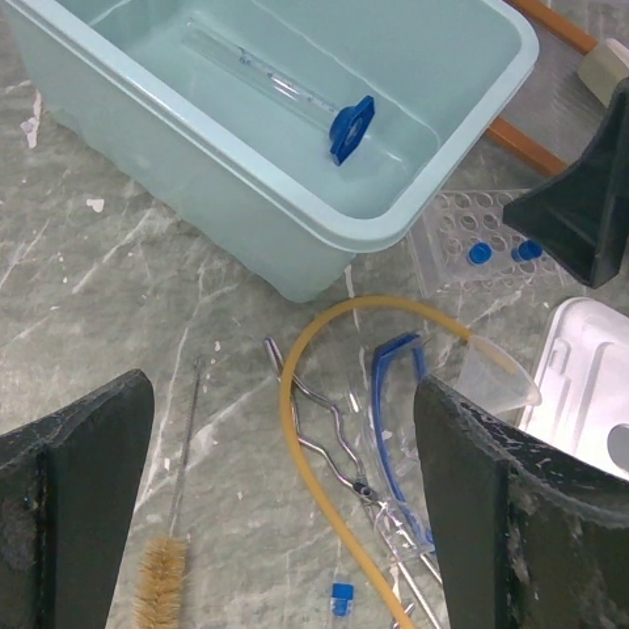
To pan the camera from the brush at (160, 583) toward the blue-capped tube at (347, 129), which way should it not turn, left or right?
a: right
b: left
b
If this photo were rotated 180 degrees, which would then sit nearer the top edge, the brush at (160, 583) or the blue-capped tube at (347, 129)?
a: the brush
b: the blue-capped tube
a
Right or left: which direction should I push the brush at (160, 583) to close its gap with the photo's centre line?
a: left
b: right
b
